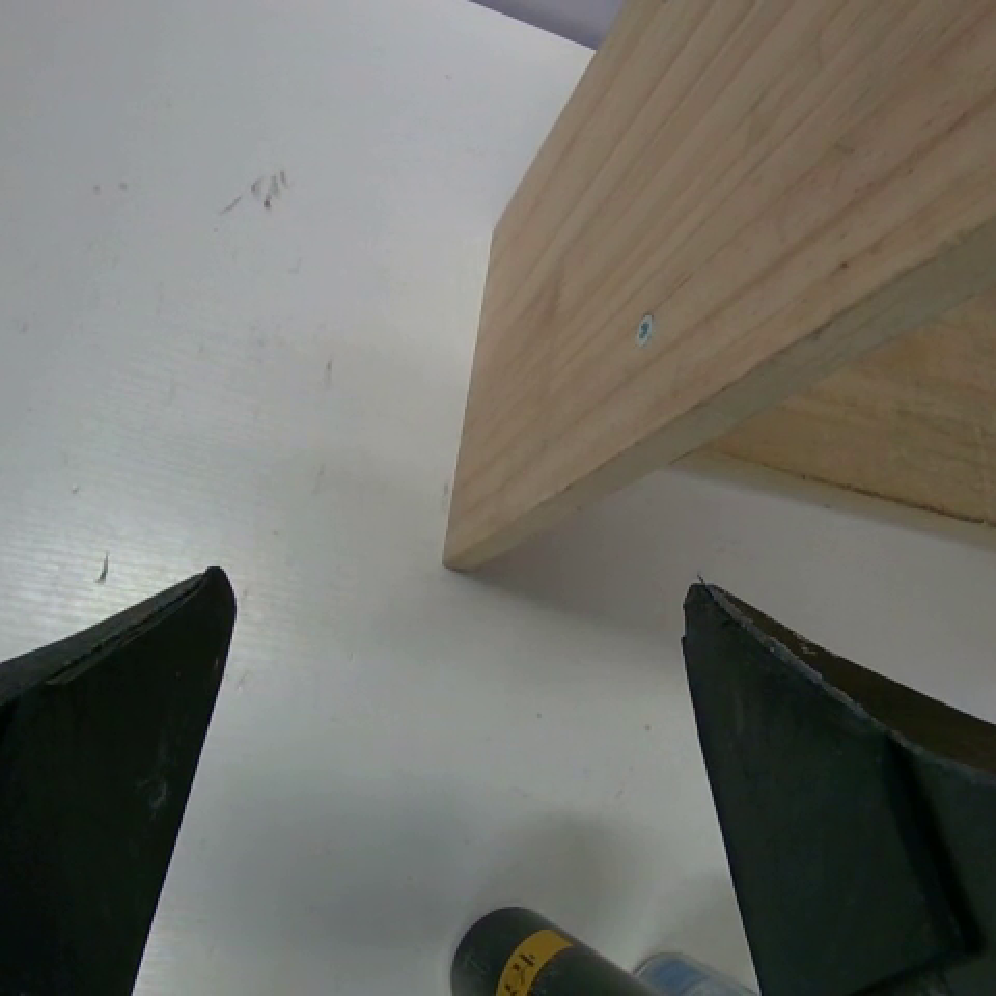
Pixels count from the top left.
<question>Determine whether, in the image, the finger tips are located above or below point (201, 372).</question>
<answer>The finger tips appear below point (201, 372) in the image.</answer>
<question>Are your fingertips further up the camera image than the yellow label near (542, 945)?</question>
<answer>Yes.</answer>
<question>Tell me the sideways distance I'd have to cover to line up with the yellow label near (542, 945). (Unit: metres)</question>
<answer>0.028 metres right to line up with the yellow label near (542, 945).</answer>
